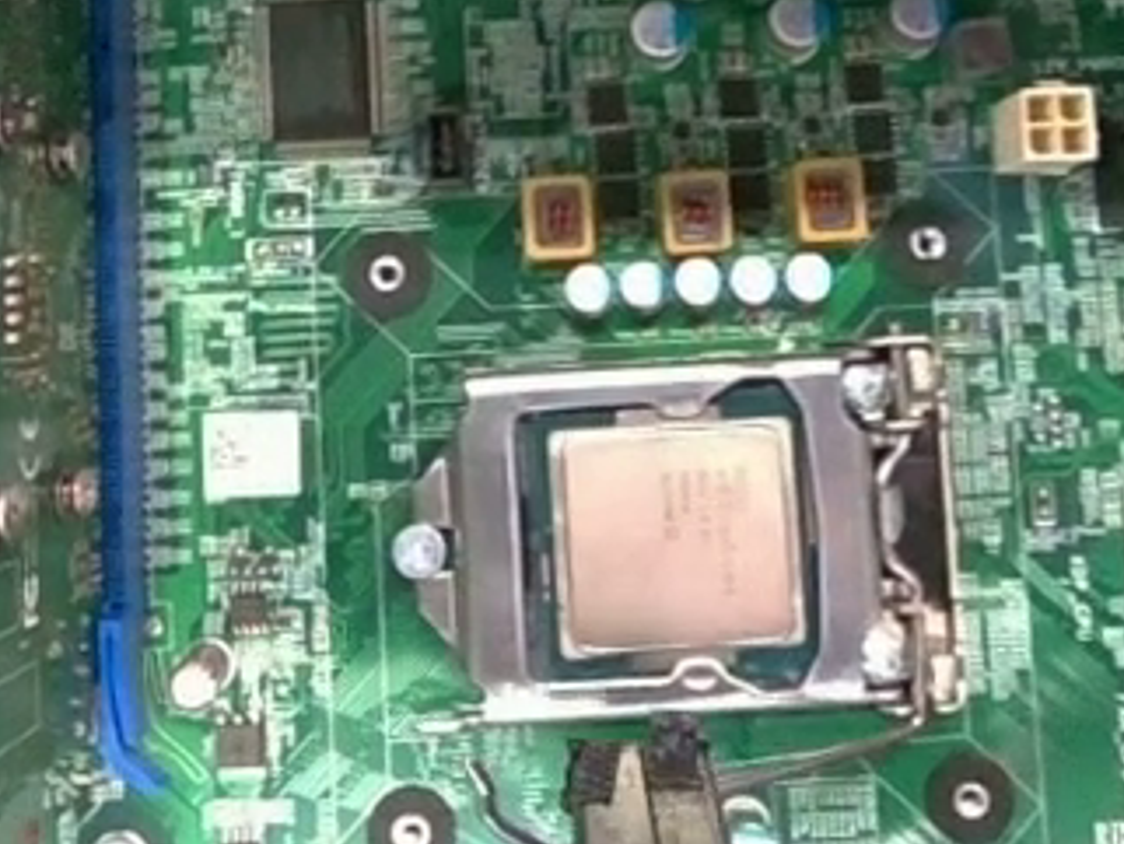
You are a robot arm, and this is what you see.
<question>Would the part of the green motherboard @ (831, 29) survive a crop that discards the right half of the image?
[A] yes [B] no</question>
<answer>[B] no</answer>
<question>Does dragging the green motherboard @ (831, 29) rightward take it away from the middle of the image?
[A] yes [B] no</question>
<answer>[A] yes</answer>
